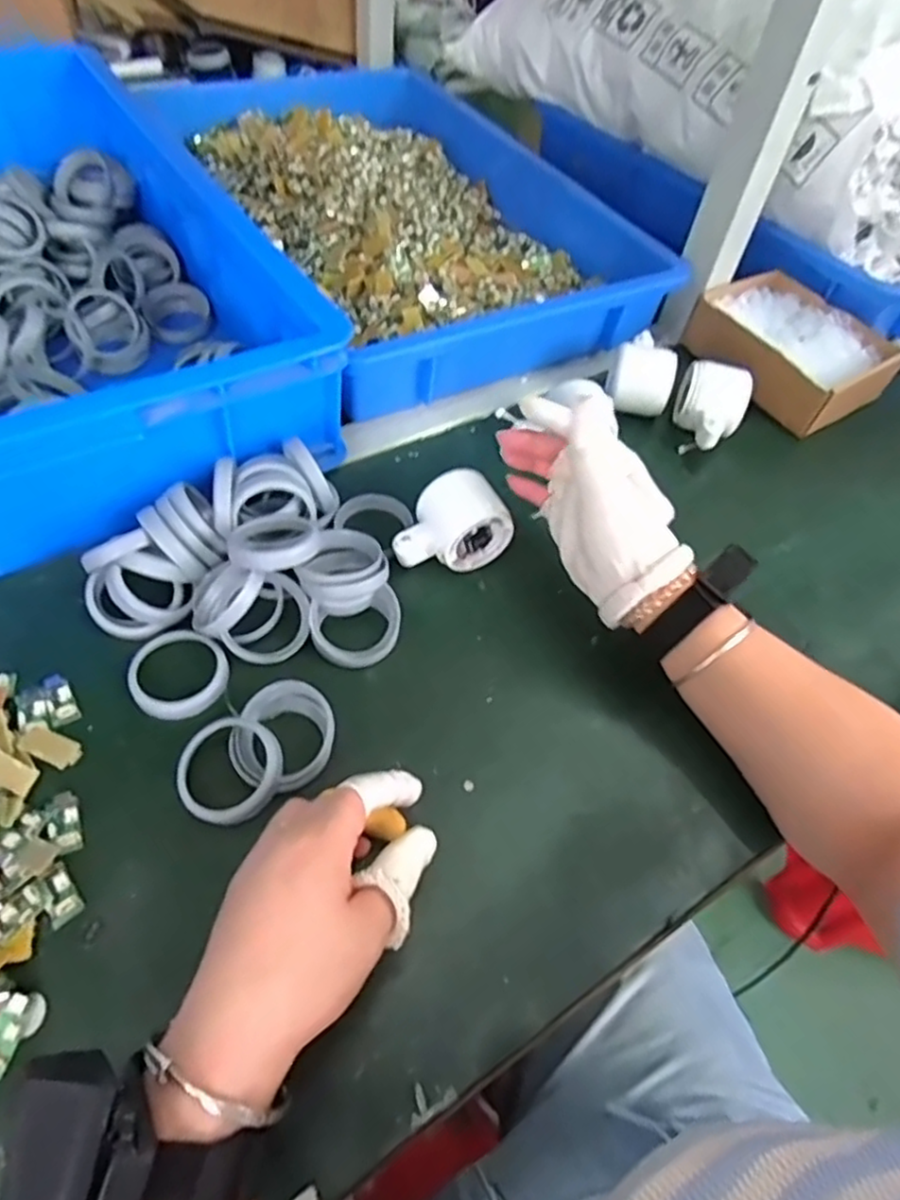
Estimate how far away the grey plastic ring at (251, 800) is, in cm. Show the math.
Edges: (227, 717), (227, 827)
Real size ≈ 6.3 cm
Apparent size = 827 − 717 = 110 px
Focal length ≈ 680 px
Depth = focal length × real size / apparent size = 680 × 6.3 / 110 = 38.9 cm
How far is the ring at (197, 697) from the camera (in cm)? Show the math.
Edges: (126, 675), (229, 675)
Real size ≈ 6.5 cm
Apparent size = 229 − 126 = 103 px
Depth = focal length × real size / apparent size = 680 × 6.5 / 103 = 42.9 cm
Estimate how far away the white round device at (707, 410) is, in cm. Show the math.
Edges: (726, 364), (699, 450)
Real size ≈ 7.9 cm
Apparent size = √((726 − 699)² + (450 − 364)²) = 90 px
Depth = focal length × real size / apparent size = 680 × 7.9 / 90 = 59.7 cm
